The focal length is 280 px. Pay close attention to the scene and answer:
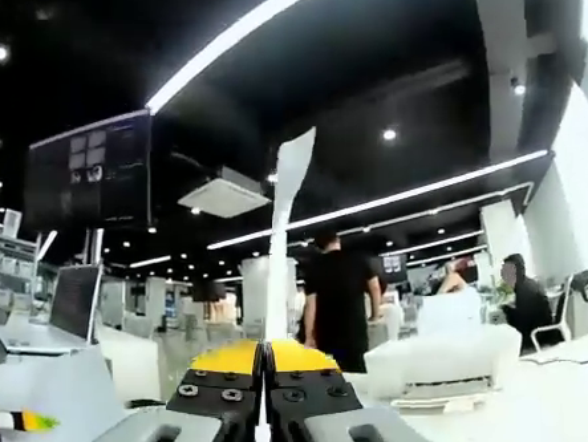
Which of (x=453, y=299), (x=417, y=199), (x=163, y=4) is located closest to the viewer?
(x=453, y=299)

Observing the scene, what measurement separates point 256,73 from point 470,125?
2.466m

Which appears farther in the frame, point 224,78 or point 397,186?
point 397,186

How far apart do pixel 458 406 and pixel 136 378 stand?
6.346ft

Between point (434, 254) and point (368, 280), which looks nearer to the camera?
point (368, 280)

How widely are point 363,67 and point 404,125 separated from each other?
3.136ft

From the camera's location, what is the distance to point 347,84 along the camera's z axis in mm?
2272

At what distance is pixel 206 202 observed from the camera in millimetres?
3545

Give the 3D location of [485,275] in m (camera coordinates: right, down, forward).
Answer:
(3.695, 1.041, 4.385)

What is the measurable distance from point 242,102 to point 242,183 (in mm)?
1128

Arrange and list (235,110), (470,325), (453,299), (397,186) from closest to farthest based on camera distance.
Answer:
(470,325) → (453,299) → (235,110) → (397,186)

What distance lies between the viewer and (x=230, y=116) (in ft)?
8.404

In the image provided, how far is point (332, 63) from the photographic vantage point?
2.052 m

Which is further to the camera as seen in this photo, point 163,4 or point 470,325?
point 163,4

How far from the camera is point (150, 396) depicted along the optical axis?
153.9cm

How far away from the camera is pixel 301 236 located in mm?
5448

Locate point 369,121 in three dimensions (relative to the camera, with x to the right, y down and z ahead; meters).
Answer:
(0.811, -1.030, 2.733)

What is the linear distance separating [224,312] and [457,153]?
4258mm

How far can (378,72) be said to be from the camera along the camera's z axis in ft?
6.995

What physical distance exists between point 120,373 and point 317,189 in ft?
10.921

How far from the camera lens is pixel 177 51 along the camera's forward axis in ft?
5.803

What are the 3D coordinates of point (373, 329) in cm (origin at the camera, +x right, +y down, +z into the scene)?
(64.8, 86.0, 204.9)

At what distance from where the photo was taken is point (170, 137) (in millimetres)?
2736
